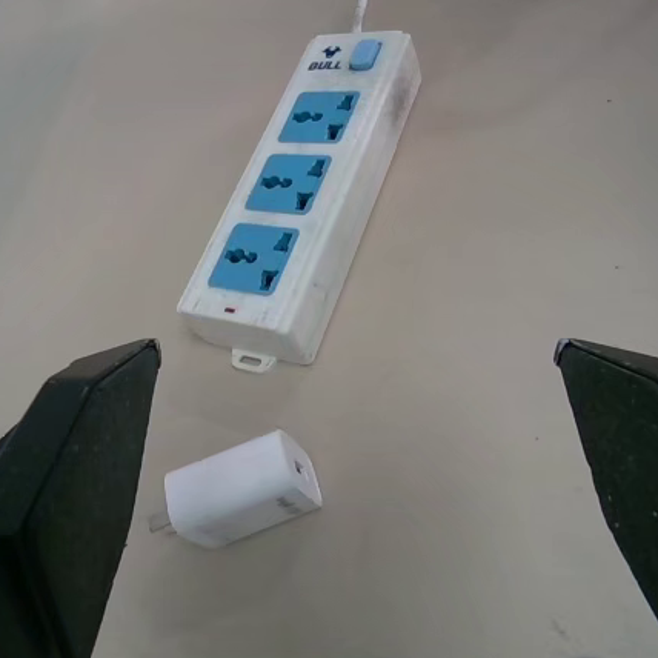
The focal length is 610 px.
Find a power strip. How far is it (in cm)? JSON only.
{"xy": [263, 289], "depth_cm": 24.3}
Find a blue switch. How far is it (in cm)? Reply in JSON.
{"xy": [366, 51], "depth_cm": 28.3}
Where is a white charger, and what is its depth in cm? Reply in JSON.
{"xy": [254, 486], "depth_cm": 19.8}
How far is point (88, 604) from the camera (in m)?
0.071
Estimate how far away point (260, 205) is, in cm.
26.1
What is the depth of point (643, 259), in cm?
22.8
